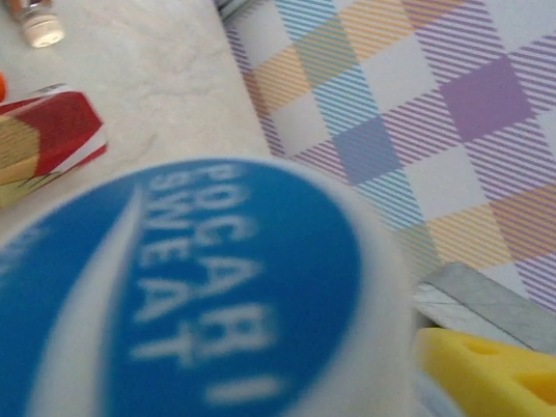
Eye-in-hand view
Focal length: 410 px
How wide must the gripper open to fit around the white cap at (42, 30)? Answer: 3.4 cm.
